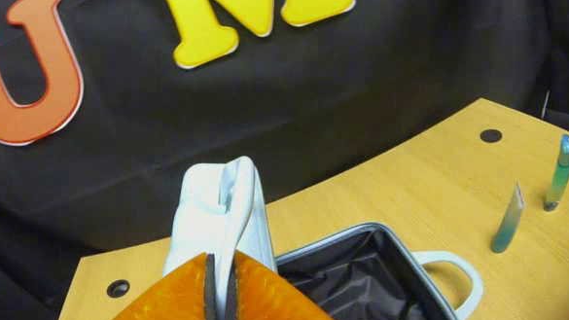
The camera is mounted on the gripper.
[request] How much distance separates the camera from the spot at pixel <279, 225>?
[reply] 586 mm
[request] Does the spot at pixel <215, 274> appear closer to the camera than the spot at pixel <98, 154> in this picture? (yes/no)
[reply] yes
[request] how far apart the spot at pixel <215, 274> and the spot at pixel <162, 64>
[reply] 459 mm
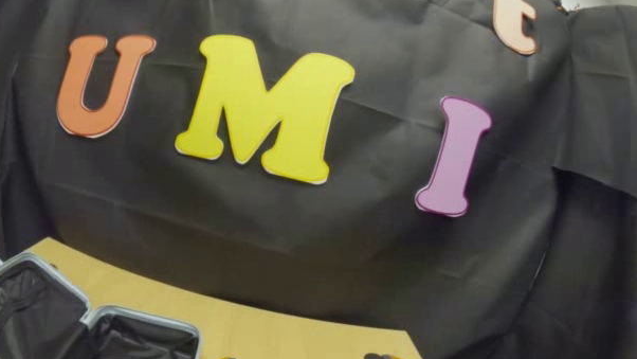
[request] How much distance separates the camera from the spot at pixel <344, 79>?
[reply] 736 mm
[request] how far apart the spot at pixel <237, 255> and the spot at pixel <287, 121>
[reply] 374 mm
